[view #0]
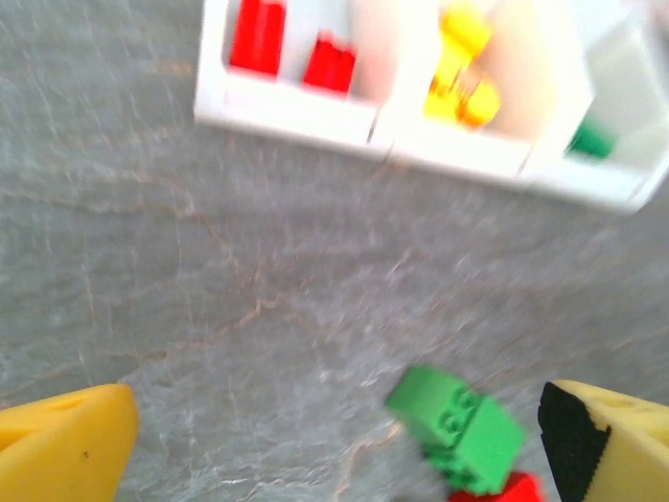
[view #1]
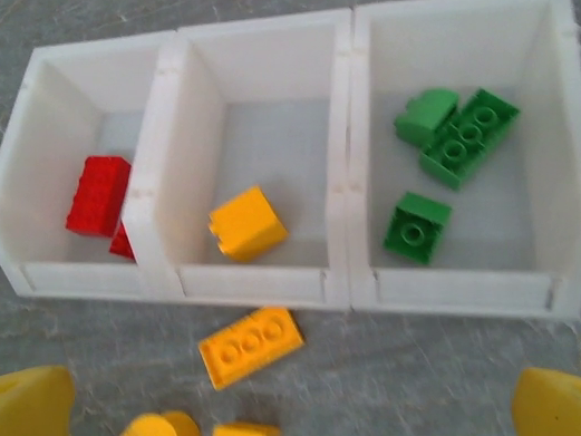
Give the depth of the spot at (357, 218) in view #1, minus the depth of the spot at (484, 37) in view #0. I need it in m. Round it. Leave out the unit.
-0.12

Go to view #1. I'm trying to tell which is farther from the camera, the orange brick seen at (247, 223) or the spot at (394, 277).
orange brick seen at (247, 223)

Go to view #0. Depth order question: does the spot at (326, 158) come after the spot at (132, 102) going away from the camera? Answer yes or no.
yes

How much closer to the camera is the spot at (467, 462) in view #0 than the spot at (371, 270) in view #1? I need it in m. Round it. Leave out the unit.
0.03

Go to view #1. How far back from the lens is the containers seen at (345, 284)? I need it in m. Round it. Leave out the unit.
0.24

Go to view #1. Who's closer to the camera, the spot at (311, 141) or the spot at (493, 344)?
spot at (493, 344)

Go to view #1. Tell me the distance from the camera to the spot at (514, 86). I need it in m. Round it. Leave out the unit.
0.30

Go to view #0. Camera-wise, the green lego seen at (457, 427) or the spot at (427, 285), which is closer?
green lego seen at (457, 427)

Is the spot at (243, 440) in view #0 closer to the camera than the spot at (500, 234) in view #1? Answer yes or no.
yes

